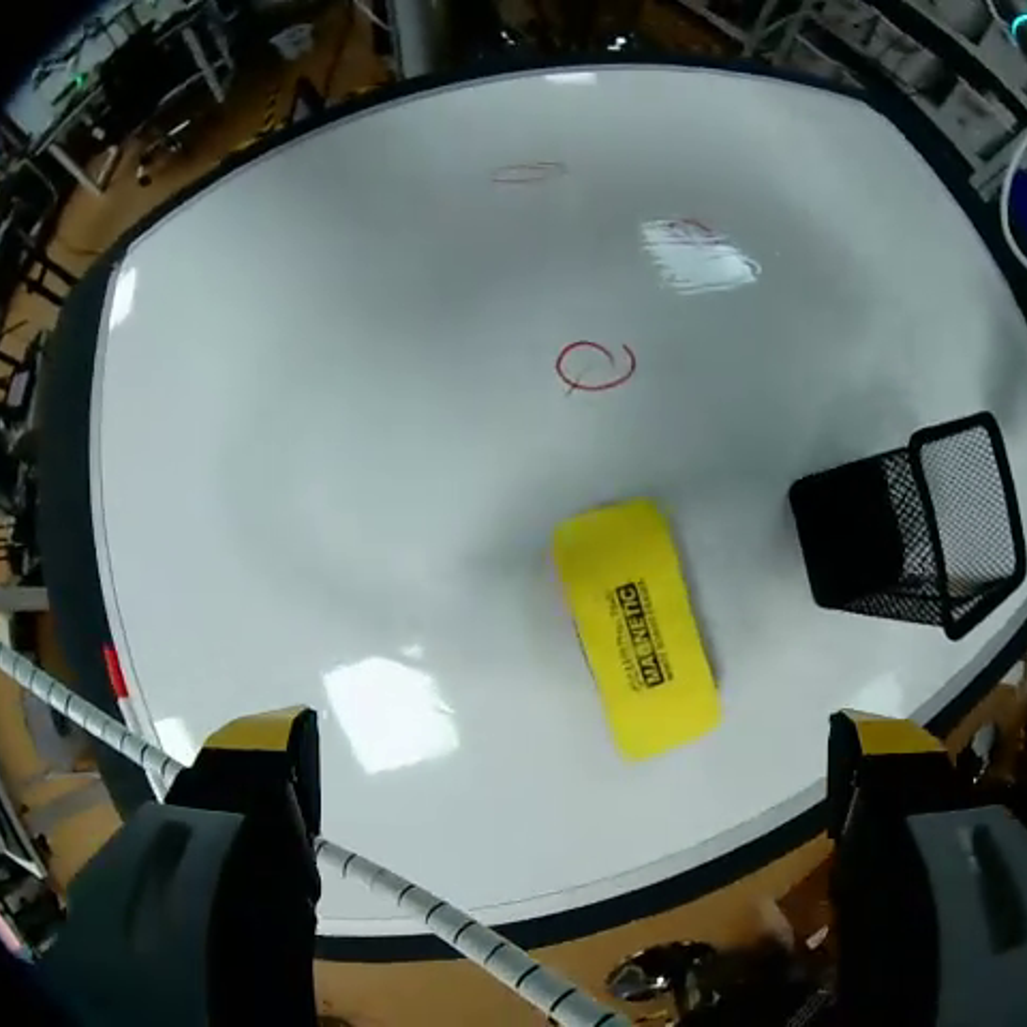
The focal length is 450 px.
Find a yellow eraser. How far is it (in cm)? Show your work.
Position in the image: (617, 557)
Edge pixels: (582, 646), (692, 610)
Span in pixels = sqrt((692 - 582)^2 + (646 - 610)^2) = 116 px
Physical span ≈ 4.9 cm
Depth = focal length * physical span / span in pixels = 450 * 4.9 / 116 = 19.0 cm
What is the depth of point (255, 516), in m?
0.20
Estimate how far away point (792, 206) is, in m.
0.24
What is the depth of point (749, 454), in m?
0.22
